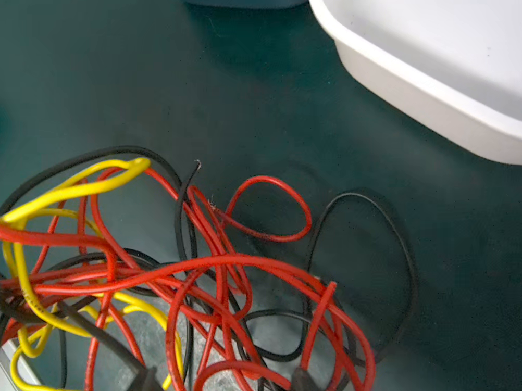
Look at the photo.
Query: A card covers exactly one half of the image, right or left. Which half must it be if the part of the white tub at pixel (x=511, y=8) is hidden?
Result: Right
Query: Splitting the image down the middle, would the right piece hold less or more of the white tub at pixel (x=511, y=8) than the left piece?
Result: More
